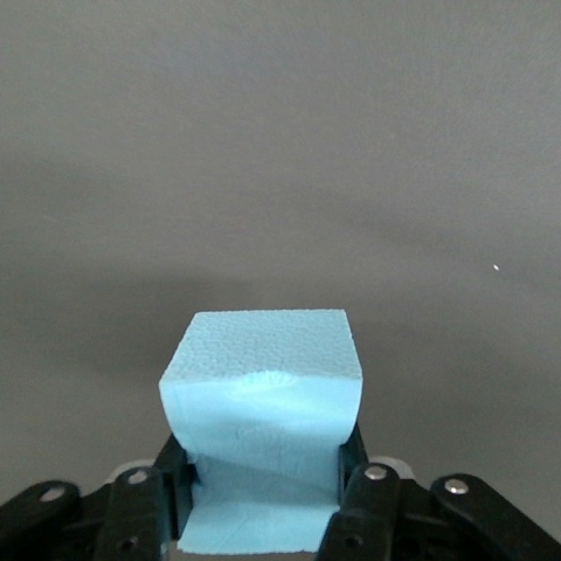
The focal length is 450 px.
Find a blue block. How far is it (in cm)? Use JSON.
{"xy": [262, 386], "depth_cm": 11.4}
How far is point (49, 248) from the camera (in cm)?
25.2
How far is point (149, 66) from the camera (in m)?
0.22
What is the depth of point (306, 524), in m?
0.13
